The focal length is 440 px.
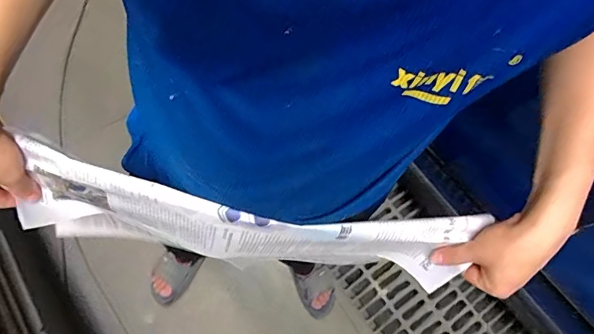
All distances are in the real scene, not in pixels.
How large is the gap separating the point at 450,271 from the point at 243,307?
3.159 feet

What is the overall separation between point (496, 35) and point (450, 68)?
34 mm

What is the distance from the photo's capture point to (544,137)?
0.449 m

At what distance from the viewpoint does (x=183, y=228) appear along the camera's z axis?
47.0 cm

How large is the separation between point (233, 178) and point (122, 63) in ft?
4.148

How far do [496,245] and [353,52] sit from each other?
28.1cm

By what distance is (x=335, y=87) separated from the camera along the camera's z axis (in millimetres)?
308

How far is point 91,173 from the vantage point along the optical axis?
0.420 m

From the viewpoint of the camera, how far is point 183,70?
32.3 cm

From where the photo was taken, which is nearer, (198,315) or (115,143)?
(198,315)

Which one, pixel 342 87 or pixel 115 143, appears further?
pixel 115 143

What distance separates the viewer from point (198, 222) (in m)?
0.443

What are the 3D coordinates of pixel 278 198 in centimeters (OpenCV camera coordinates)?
(-1.7, 2.8, 39.4)

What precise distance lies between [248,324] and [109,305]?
0.428 metres

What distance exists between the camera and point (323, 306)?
4.387 feet

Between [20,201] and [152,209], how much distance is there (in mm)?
148

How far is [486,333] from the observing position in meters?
1.382

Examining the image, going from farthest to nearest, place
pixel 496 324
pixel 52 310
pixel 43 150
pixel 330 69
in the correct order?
pixel 496 324 > pixel 52 310 > pixel 43 150 > pixel 330 69

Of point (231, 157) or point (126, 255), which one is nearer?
point (231, 157)

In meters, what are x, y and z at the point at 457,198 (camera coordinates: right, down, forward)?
(0.326, 0.065, 0.900)

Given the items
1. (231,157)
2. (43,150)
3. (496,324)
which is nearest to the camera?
(231,157)

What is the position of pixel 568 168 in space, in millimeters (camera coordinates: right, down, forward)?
(256, 2, 420)

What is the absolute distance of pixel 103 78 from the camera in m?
1.465
